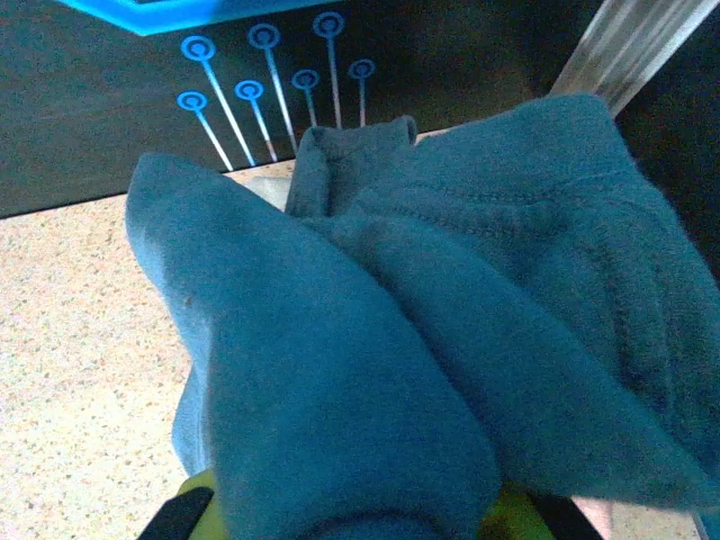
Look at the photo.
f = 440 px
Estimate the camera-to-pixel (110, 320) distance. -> 32.7 cm
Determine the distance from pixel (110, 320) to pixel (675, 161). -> 40.7 cm
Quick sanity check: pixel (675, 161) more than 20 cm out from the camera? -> Yes
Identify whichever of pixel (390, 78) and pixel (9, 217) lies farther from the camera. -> Pixel (9, 217)
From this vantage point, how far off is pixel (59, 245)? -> 34.3 cm
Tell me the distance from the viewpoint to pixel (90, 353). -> 32.0 cm
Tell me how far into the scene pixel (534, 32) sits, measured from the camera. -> 28.1 cm
